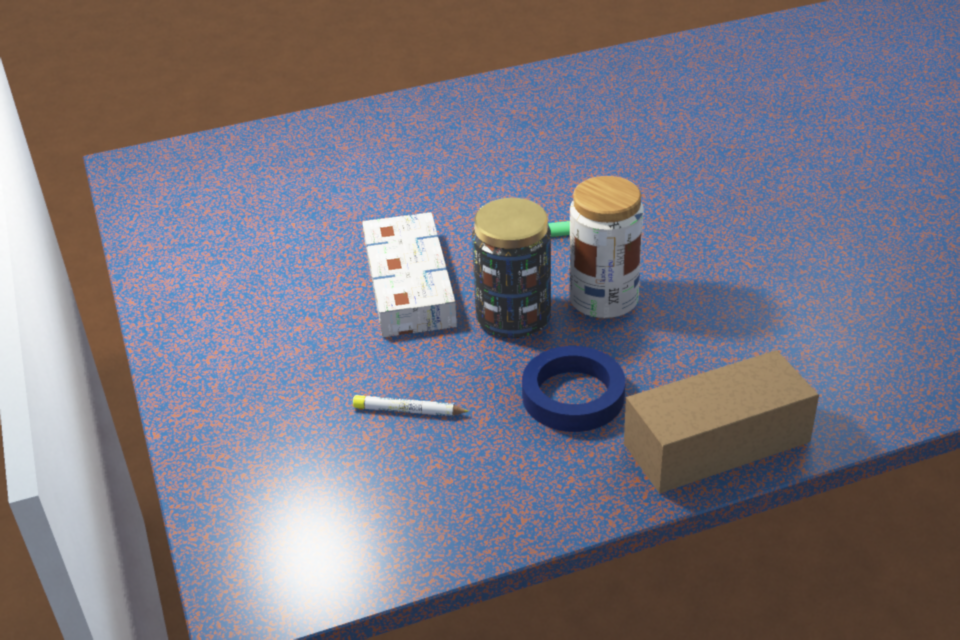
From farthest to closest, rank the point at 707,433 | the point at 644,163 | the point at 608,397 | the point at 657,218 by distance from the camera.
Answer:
the point at 644,163 → the point at 657,218 → the point at 608,397 → the point at 707,433

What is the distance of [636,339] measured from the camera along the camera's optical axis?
1371mm

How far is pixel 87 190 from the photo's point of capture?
3.03 metres

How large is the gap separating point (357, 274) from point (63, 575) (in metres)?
0.64

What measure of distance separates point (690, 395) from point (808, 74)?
31.97 inches

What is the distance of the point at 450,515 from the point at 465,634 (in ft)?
2.79

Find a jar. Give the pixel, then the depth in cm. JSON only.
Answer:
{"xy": [605, 246], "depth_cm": 133.0}

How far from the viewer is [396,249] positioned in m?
1.46

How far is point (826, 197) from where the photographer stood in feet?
5.16

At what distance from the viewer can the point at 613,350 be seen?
4.454 feet

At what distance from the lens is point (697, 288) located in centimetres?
143.8

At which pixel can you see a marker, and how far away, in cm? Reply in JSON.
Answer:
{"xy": [407, 406], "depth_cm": 128.4}

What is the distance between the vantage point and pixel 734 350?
1.35 m

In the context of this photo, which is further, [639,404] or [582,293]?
[582,293]

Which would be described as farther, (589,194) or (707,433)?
(589,194)

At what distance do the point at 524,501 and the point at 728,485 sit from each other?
0.20m

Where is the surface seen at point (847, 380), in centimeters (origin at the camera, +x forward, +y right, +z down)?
(130.6, 38.9, 6.4)

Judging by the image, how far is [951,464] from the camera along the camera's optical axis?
221.5 cm

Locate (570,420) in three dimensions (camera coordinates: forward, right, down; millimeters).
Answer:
(1251, 92, 102)
